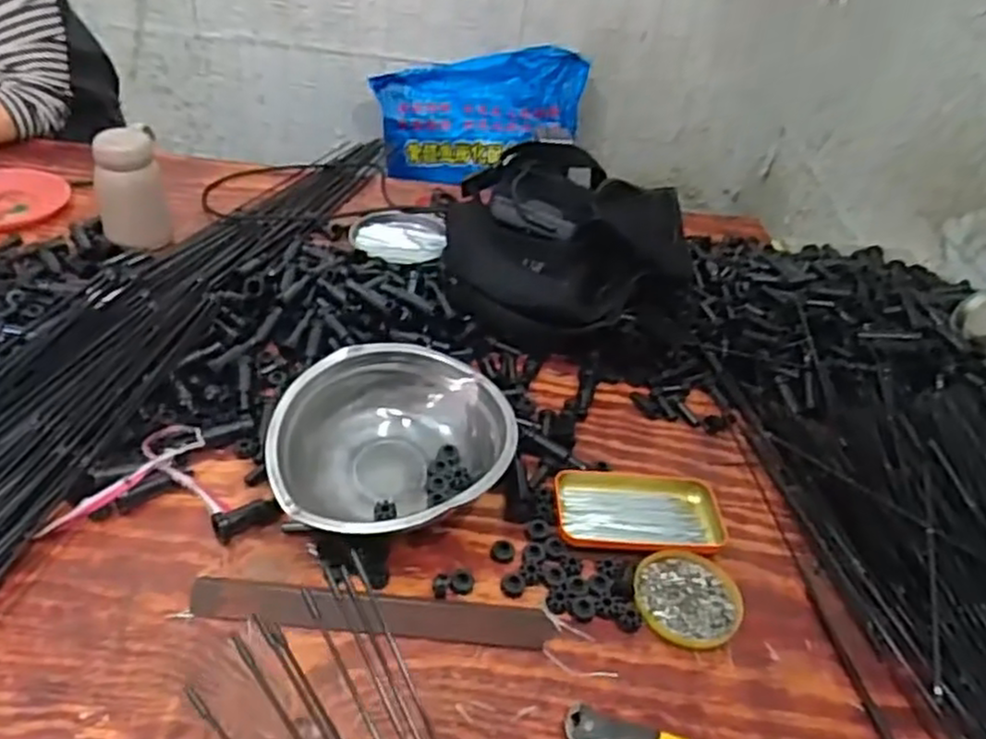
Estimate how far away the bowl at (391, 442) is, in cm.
62.9
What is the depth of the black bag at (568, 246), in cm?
82.9
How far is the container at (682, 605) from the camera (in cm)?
58.8
